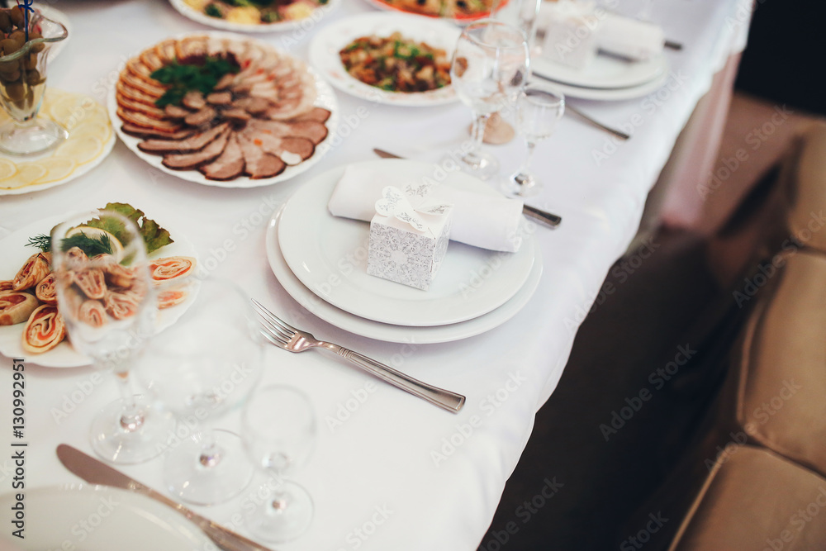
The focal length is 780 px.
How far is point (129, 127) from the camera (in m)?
0.867
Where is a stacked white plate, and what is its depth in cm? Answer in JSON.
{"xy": [386, 303], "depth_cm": 70.6}
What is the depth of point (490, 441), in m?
0.663
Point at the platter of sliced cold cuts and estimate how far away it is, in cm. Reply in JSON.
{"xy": [224, 110], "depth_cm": 91.3}
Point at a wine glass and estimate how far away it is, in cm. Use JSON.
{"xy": [111, 321], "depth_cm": 55.9}
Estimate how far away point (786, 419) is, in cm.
99.8
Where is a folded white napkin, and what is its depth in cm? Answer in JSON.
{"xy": [466, 212], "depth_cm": 75.9}
